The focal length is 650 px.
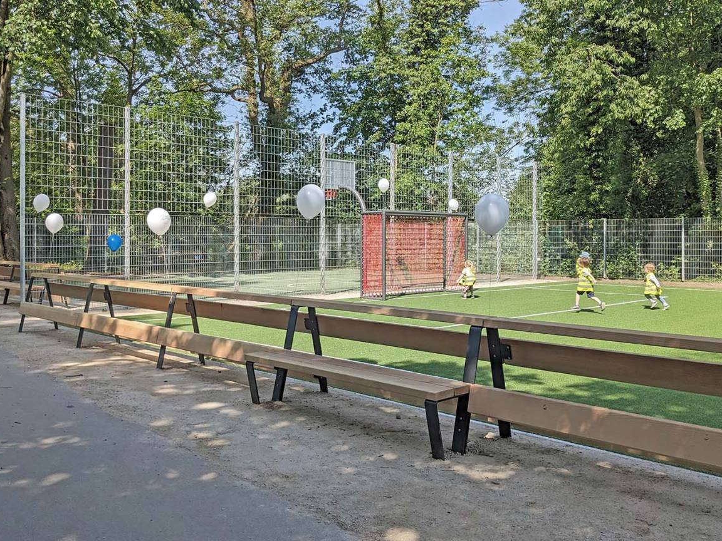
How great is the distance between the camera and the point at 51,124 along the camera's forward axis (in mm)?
13377

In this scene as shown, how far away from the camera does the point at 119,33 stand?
18.8 m

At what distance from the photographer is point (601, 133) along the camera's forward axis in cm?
2705

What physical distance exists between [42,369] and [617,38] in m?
26.6

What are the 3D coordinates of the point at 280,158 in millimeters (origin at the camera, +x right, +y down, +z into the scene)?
(-2172, -3016, 17627)

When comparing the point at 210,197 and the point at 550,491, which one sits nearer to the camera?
the point at 550,491

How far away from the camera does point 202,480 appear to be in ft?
13.2

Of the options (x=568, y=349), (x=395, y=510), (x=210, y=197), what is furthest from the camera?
(x=210, y=197)

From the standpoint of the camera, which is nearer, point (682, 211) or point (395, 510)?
point (395, 510)

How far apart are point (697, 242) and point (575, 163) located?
6.97 m

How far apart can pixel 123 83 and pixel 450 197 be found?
20297 millimetres

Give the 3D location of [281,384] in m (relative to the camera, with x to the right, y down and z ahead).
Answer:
(-0.72, 1.04, 5.93)

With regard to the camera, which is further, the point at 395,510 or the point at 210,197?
the point at 210,197

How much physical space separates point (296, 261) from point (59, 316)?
9135 millimetres

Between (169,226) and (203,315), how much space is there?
738 cm

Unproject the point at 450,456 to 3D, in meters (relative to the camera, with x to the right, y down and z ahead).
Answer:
(0.61, 1.27, 4.45)

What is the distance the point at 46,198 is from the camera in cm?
1383

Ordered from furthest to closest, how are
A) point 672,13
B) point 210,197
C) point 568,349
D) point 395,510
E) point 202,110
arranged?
point 202,110, point 672,13, point 210,197, point 568,349, point 395,510

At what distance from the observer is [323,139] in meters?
18.4

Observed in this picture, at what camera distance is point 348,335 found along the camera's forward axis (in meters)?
6.31

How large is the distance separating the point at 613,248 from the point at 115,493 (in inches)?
1002

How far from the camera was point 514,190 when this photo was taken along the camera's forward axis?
26.1 m

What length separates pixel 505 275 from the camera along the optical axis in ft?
87.2
